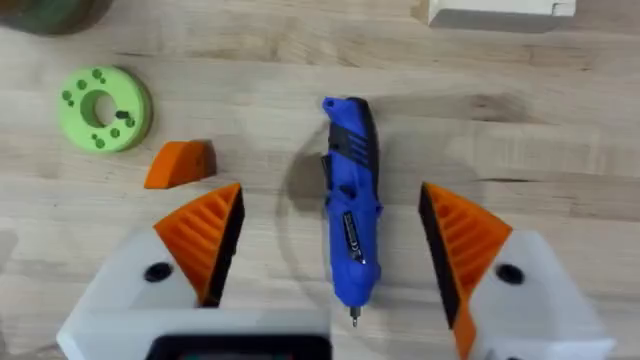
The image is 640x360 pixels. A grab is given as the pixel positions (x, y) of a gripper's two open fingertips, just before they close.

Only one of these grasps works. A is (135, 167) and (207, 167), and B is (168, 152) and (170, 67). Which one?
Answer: A

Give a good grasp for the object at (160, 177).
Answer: [[168, 208], [172, 124]]

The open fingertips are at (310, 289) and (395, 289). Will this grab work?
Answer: No

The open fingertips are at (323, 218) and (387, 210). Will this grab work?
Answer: Yes

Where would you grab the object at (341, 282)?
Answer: [[314, 201], [390, 198]]

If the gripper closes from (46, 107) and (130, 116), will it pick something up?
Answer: No

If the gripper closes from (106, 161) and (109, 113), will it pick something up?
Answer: Yes

